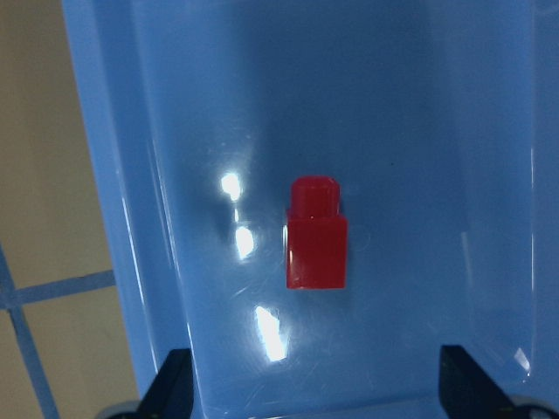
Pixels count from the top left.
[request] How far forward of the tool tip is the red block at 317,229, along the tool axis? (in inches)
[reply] Close to 2.1 in.
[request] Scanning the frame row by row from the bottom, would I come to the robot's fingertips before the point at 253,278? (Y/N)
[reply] Y.
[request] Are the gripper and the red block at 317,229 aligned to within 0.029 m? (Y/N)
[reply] N
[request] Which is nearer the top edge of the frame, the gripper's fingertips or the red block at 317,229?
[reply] The red block at 317,229 is nearer the top of the frame than the gripper's fingertips.
